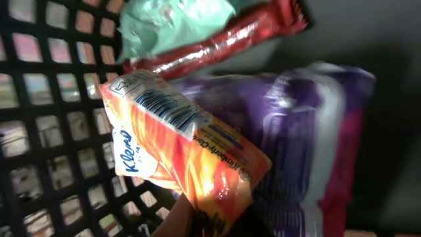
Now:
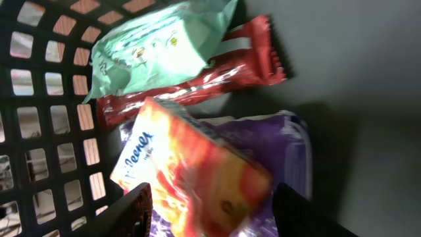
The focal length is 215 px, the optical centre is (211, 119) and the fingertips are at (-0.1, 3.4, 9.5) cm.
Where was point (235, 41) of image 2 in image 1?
out of view
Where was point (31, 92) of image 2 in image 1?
[67, 60]
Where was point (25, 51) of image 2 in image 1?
[58, 20]
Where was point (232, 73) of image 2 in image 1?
[254, 24]
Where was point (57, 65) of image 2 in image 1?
[86, 35]
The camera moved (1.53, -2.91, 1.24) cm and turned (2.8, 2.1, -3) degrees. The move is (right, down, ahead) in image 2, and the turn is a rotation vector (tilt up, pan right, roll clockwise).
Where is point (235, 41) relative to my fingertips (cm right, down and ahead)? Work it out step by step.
Same point in image 1: out of view, so can't triangulate
Depth ≈ 15.1 cm
Right of the camera = (x - centre x) * depth / focal length = (235 - 211) * 15.1 / 215 = 1.7 cm
Down from the camera = (y - centre y) * depth / focal length = (41 - 119) * 15.1 / 215 = -5.5 cm
From the fingertips = (right, down, depth) - fingertips = (1.7, -5.5, 15.1) - (-0.1, 3.4, 9.5) = (1.8, -8.9, 5.6) cm
Between the fingers? no
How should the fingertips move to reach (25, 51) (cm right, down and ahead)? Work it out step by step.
Same point in image 1: (58, 20)
Lens distortion: small
Corrected for the turn = (58, 20) rotated by (-2.8, -2.1, 3) degrees = (55, 22)
Parallax in x = 55 - 25 = 30 px
Pixels from centre = 55 - 211 = -156 px
Depth = (focal length * move right - pixels from centre * move ahead) / parallax = (215 * 1.53 - (-156) * 1.24) / 30 = (328.95 - (-193.44)) / 30 = 522.39 / 30 = 17.4 cm
Right of the camera ≈ -15.3 cm
Down from the camera ≈ -5.6 cm
From the fingertips = (right, down, depth) - fingertips = (-15.3, -5.6, 17.4) - (-0.1, 3.4, 9.5) = (-15.2, -9.0, 7.9) cm
Between the fingers? no
